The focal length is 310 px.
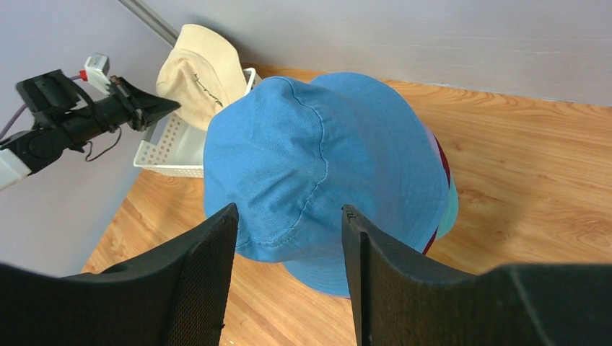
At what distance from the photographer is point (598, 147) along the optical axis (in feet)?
1.115

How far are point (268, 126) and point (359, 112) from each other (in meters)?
0.083

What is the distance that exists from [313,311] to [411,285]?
0.415 metres

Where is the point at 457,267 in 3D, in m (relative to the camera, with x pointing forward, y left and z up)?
(0.365, -0.183, -0.115)

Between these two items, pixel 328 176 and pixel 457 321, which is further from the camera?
pixel 328 176

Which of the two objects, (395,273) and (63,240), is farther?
(63,240)

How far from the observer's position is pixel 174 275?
0.074 meters

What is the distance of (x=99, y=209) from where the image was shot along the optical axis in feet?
2.606

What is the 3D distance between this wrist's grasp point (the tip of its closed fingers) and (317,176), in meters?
0.071

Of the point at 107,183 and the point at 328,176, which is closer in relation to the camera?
the point at 328,176

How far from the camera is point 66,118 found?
1.719 ft

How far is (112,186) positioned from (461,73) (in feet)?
2.707

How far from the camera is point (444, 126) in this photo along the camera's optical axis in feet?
1.446

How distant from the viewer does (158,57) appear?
2.632 ft

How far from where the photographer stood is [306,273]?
321mm

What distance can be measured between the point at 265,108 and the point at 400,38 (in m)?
0.280

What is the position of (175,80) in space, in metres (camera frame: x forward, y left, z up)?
(0.660, 0.271, 0.194)

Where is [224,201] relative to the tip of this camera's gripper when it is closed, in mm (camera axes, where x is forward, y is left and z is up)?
(93, 55, -4)

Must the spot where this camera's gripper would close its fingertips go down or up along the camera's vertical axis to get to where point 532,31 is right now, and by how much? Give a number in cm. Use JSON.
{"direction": "up", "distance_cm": 16.0}

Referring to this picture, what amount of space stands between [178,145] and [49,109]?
11.24 inches

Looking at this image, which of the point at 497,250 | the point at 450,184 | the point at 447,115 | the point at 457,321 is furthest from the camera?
the point at 447,115

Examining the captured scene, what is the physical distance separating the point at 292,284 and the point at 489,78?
1.296 feet

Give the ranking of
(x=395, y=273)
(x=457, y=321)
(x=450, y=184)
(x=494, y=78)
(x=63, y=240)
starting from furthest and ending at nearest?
(x=63, y=240), (x=494, y=78), (x=450, y=184), (x=395, y=273), (x=457, y=321)

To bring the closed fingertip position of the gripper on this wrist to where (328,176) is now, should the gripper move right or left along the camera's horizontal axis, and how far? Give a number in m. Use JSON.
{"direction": "right", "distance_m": 0.024}

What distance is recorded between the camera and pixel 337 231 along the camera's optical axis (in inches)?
9.29

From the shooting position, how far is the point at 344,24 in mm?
446

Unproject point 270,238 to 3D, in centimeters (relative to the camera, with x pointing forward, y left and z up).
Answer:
(23.6, 2.5, -5.2)
